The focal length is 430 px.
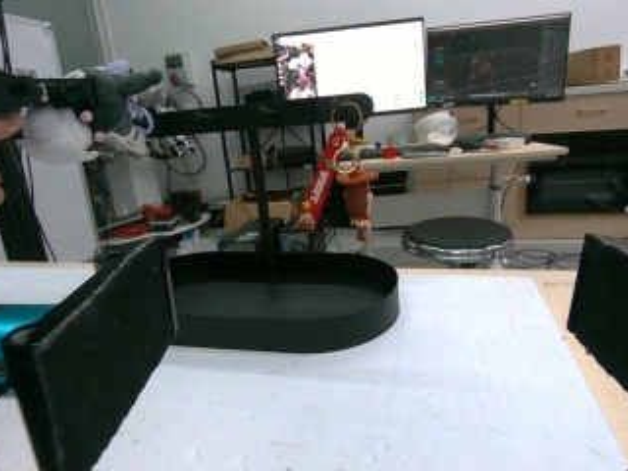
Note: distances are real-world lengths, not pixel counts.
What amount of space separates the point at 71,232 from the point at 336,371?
2.445 metres

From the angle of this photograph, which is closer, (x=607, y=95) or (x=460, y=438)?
(x=460, y=438)

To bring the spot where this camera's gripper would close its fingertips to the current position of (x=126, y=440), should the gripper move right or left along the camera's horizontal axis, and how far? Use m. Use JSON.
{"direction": "left", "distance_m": 0.126}

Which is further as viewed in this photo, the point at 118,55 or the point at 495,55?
the point at 118,55

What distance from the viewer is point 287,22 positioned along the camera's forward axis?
9.927ft

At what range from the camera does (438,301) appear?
1.326 feet

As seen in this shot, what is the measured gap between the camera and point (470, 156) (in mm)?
1459

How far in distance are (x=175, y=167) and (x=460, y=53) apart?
252.6 cm

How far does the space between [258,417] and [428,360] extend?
0.423 feet

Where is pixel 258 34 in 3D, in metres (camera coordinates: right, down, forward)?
(-0.406, -1.469, 3.110)

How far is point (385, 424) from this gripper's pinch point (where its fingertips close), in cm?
17.9

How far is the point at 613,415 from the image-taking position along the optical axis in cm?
26.0

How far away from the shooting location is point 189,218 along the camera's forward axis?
10.149 feet

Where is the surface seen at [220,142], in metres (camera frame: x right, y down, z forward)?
(-0.734, -0.738, 3.392)

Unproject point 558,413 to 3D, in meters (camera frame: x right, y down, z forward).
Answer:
(0.144, 0.105, 0.246)

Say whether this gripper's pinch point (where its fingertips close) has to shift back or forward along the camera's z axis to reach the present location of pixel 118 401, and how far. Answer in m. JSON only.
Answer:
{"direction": "back", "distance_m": 0.039}

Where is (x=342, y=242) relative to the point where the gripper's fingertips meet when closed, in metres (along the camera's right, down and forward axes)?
(0.167, 0.036, 2.548)

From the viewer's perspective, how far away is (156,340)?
85 millimetres

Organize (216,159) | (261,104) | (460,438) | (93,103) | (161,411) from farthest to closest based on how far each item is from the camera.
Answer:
(216,159) > (261,104) > (93,103) > (161,411) > (460,438)

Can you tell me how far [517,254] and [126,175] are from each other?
2.547m

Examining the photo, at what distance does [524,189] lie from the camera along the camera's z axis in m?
2.414

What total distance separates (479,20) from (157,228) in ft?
8.181

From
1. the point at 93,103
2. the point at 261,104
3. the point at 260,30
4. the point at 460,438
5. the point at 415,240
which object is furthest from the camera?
the point at 260,30

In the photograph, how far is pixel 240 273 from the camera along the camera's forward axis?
0.500m

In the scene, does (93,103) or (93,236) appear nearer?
(93,103)

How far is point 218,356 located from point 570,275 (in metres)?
0.395

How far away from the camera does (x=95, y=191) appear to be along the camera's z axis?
2.943 meters
